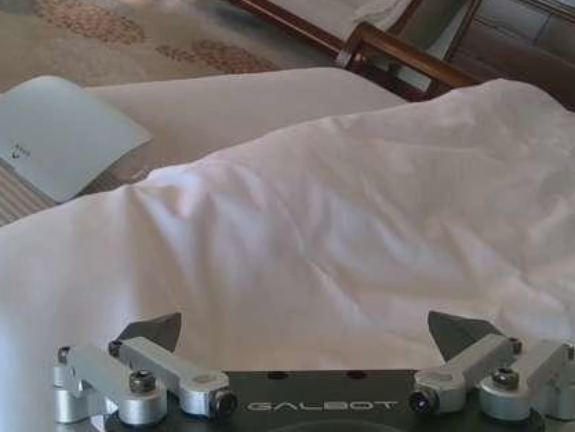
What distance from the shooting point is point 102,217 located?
29.1cm

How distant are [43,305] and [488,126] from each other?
2.669 feet

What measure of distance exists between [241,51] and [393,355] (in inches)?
111.27

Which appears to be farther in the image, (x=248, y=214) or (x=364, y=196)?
(x=364, y=196)

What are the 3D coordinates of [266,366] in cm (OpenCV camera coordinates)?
(-1.2, 8.4, 30.5)

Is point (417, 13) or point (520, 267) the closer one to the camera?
point (520, 267)

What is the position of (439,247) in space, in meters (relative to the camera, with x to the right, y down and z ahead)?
(0.132, 0.027, 0.477)

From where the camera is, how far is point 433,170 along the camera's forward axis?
60.3cm

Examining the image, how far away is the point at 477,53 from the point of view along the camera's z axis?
2943mm

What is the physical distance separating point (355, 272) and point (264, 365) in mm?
122

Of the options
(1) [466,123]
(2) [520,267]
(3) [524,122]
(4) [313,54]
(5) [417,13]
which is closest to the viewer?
(2) [520,267]

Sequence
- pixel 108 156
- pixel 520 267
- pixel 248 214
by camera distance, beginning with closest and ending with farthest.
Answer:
pixel 248 214 → pixel 520 267 → pixel 108 156

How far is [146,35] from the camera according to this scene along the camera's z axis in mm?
2632

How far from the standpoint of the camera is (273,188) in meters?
0.39

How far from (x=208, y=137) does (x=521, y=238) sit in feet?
1.75

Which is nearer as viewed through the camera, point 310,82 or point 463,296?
point 463,296

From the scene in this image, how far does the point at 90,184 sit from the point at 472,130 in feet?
1.82

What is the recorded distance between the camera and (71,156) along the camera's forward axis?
24.92 inches

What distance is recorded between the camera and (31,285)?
9.17 inches

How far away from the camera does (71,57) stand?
2.09m

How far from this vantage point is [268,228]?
36.4 cm

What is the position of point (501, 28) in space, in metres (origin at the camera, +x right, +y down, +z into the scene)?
(1.129, -0.992, 2.854)

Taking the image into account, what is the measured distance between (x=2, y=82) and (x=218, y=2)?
236.1 centimetres
